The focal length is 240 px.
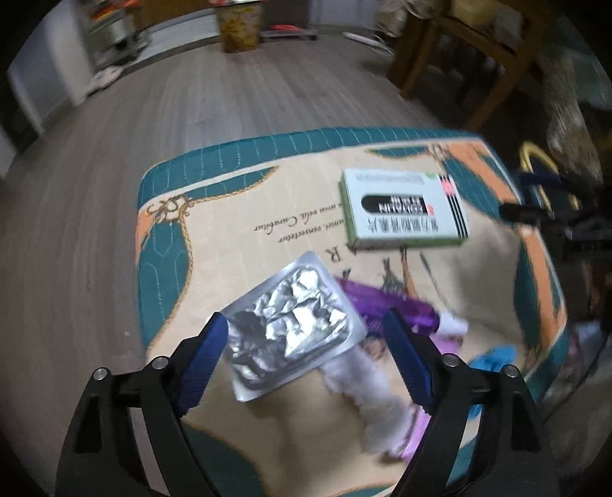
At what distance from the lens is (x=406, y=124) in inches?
25.10

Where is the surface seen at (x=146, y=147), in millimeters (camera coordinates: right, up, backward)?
(-477, 312, -530)

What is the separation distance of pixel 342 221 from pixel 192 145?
1.774 feet

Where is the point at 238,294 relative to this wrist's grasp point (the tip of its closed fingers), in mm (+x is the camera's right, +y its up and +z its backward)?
(-52, 2, -43)

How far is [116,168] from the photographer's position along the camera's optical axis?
0.498m

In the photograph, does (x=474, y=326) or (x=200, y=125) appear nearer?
(x=474, y=326)

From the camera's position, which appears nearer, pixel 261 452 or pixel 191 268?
pixel 261 452

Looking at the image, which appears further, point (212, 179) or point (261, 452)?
point (212, 179)

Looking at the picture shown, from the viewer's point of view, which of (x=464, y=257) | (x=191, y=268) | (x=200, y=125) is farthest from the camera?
(x=200, y=125)

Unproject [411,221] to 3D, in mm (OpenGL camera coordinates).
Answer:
(91, 28, -190)

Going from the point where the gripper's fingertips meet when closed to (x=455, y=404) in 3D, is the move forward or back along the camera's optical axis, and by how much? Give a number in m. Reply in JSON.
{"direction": "back", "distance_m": 0.083}

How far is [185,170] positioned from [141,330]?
0.525 feet

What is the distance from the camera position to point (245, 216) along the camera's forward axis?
199 mm

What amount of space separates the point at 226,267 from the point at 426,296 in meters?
0.172

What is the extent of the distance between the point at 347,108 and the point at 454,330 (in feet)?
2.329

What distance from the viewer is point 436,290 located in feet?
0.623

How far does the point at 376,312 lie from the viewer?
0.150m

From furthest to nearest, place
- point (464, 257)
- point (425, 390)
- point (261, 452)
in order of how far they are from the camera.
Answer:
point (464, 257), point (261, 452), point (425, 390)

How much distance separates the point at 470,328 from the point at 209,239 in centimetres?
25.4

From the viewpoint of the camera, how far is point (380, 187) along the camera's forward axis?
19.9 centimetres

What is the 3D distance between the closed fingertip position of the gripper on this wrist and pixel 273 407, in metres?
0.081

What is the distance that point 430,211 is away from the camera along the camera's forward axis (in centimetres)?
19.5

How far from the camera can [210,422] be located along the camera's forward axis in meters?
0.131

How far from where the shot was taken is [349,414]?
0.472ft

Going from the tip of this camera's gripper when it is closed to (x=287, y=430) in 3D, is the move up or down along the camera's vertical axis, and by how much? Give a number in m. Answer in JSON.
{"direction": "down", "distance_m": 0.095}

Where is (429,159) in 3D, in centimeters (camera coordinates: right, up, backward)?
(15.3, 11.7, -25.0)

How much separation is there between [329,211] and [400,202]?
0.065 metres
